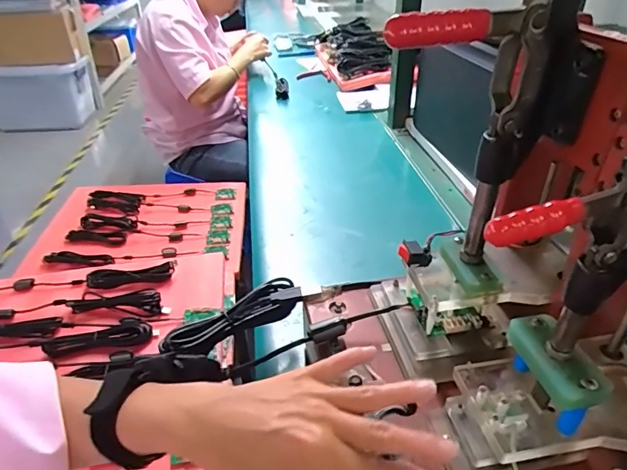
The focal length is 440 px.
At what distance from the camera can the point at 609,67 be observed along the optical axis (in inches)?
9.70

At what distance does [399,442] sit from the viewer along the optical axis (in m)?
0.255

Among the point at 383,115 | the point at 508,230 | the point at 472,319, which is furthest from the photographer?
the point at 383,115

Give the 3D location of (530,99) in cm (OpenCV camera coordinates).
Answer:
(13.1, -8.2, 26.8)

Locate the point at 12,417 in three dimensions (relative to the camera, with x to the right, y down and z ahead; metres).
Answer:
(-0.186, 0.113, 0.274)

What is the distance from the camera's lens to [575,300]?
9.25 inches

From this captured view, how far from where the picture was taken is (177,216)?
1191 millimetres

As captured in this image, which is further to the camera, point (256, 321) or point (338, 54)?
point (338, 54)

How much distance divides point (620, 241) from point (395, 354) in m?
0.205

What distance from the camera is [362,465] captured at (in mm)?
251

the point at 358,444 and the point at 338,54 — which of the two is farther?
the point at 338,54

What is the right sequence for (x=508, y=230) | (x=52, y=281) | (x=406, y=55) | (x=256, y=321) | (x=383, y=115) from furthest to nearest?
1. (x=383, y=115)
2. (x=406, y=55)
3. (x=52, y=281)
4. (x=256, y=321)
5. (x=508, y=230)

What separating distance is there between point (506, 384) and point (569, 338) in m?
0.063

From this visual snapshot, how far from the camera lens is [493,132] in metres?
0.294

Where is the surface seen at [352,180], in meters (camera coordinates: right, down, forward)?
(0.073, -0.101, 0.820)

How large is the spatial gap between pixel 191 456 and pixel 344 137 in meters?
0.810

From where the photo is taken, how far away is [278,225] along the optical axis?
26.49 inches

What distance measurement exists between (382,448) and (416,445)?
19mm

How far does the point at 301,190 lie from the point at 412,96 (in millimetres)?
402

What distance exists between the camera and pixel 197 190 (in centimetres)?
130.4

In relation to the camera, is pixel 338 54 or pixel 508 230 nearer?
pixel 508 230

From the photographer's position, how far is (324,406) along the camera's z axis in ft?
0.864

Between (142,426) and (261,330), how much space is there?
22.9 cm
